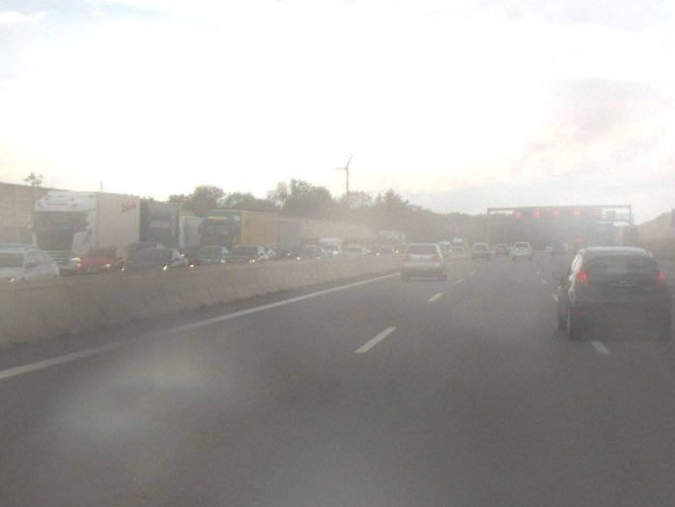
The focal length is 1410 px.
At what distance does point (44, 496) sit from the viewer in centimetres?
885

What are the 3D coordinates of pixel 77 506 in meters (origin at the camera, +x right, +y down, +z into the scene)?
(-1.50, 1.40, 8.52)

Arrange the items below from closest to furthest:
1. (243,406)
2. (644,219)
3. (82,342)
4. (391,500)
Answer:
(391,500) < (243,406) < (644,219) < (82,342)

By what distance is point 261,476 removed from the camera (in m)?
9.29

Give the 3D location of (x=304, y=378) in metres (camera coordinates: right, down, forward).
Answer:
(-0.37, 1.36, 16.33)

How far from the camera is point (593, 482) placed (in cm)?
904

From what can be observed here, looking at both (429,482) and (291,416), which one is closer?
(429,482)

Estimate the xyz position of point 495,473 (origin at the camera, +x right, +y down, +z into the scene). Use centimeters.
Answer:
(105, 140, 935)

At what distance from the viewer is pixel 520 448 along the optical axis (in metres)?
10.5

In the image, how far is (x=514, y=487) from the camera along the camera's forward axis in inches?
351

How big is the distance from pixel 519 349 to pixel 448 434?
9281 millimetres

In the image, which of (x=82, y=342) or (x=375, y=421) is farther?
(x=82, y=342)

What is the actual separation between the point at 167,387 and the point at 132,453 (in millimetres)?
4716

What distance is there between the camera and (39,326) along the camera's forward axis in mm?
21902

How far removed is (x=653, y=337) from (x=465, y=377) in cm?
762

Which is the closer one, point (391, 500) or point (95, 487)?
point (391, 500)

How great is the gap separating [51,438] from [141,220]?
70300 millimetres

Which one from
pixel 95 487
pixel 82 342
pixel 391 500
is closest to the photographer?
pixel 391 500

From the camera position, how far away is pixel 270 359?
19.0 meters

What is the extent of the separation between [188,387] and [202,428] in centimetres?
347

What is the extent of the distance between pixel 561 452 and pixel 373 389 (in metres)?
4.66

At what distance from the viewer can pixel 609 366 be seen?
17.4 metres

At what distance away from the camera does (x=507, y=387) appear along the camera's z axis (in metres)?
15.1
